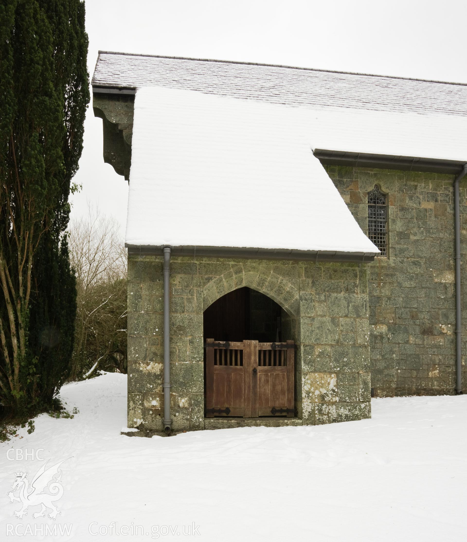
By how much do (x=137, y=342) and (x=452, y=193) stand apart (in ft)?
22.5

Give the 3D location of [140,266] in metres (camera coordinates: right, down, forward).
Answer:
(-1.28, -0.06, 7.29)

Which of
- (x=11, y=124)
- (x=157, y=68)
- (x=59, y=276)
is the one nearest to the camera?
(x=11, y=124)

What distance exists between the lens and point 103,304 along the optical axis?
16781 millimetres

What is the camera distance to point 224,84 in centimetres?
1210

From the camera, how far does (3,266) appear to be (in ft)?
24.7

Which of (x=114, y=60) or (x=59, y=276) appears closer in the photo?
(x=59, y=276)

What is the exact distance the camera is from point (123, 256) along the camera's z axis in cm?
2236

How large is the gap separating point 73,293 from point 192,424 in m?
3.32

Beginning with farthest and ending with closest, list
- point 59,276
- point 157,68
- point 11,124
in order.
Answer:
point 157,68 > point 59,276 > point 11,124

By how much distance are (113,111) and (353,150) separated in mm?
4778

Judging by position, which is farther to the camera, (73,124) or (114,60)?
(114,60)

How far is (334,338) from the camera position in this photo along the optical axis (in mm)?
7688

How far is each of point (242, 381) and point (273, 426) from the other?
75cm

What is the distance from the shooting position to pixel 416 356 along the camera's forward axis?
32.0ft

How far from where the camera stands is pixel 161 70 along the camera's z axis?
40.3 feet

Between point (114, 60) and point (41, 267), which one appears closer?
point (41, 267)

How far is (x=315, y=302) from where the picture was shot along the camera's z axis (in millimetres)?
7711

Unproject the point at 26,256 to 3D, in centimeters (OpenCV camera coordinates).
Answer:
(-310, -22, 793)

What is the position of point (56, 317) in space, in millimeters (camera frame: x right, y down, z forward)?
(-2809, 732, 8398)

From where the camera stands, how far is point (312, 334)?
301 inches

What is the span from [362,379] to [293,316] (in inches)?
53.1

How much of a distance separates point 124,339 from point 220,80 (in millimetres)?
8790
